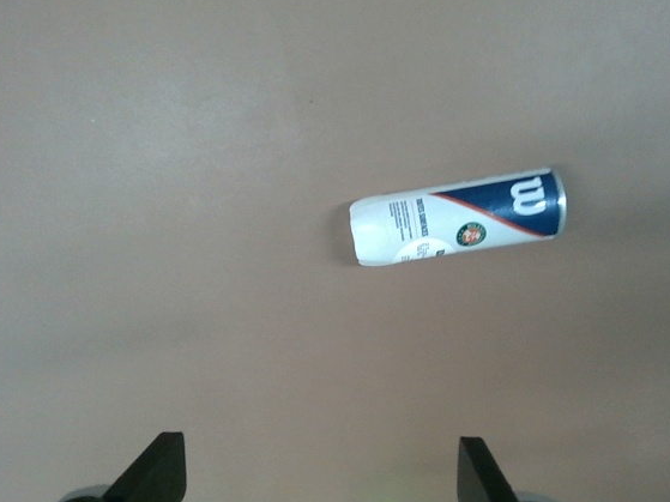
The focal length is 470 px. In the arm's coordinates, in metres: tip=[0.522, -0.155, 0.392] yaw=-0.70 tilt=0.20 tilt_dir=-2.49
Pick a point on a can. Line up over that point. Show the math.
Can: at (508, 210)
Where the gripper would land: (354, 258)
Offset right in the picture ≈ 0.152 m
Offset up in the picture ≈ 0.049 m
Picture right, in the arm's axes = (cos(yaw), sin(yaw)) = (cos(-0.70), sin(-0.70)) = (0.765, -0.644)
Picture up, in the arm's axes = (-sin(yaw), cos(yaw)) = (0.644, 0.765)
Move = offset right × picture right + offset up × picture up = 0.152 × (0.765, -0.644) + 0.049 × (0.644, 0.765) = (0.148, -0.060) m
New position = tip + move = (0.522, -0.155) + (0.148, -0.060) = (0.670, -0.215) m
Length of the move = √(0.148² + (-0.060)²) = 0.160 m
Lined up before moving (within 0.02 m)? 0.160 ≥ 0.02, so no
